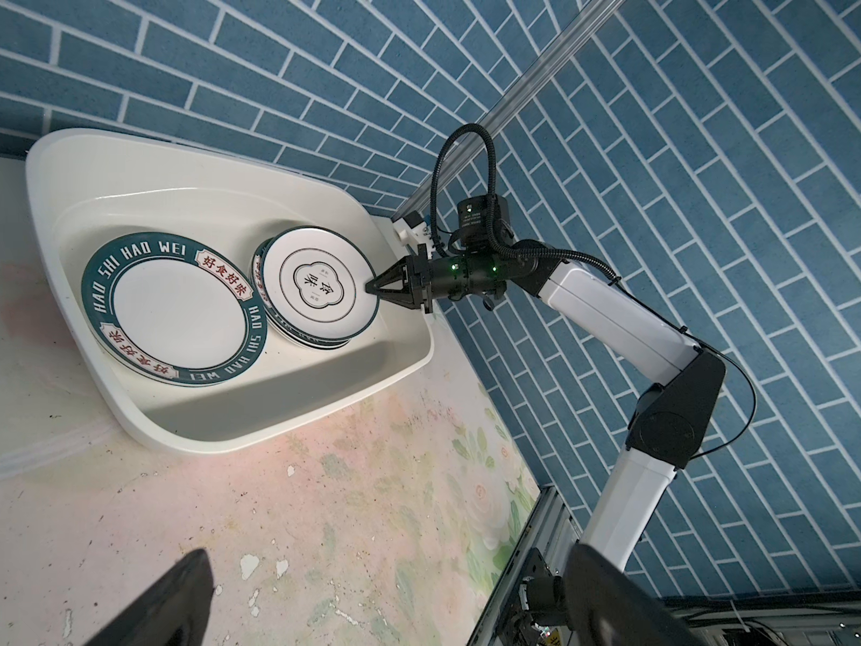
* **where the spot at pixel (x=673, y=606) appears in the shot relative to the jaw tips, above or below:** below
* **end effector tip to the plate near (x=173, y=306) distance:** 38.9 cm
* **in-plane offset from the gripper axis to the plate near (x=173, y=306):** left by 23.5 cm, down by 5.2 cm
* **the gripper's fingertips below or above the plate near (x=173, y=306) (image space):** below
